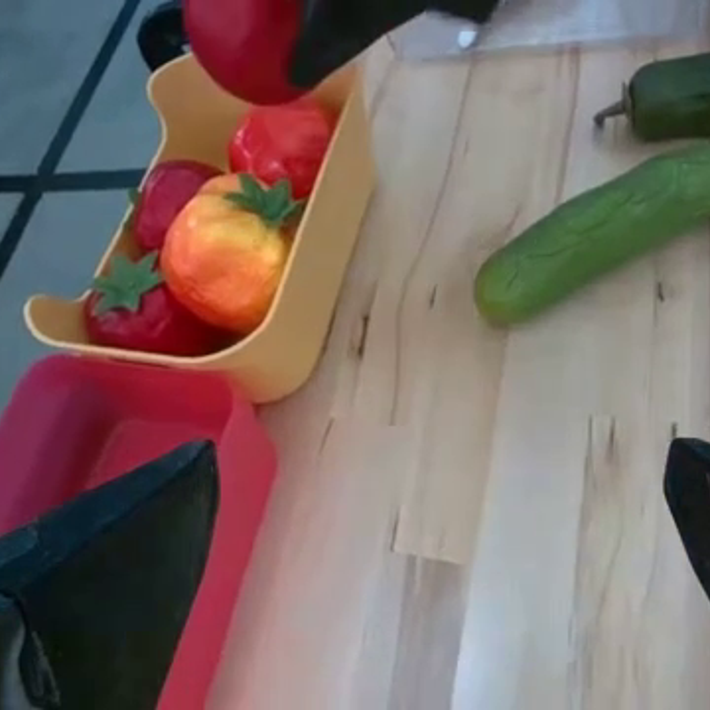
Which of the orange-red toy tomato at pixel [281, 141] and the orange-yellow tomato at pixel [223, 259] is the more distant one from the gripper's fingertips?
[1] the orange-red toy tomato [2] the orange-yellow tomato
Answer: 1
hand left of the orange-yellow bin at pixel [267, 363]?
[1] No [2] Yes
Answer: 1
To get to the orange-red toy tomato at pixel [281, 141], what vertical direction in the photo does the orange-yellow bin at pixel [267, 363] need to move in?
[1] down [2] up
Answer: 2
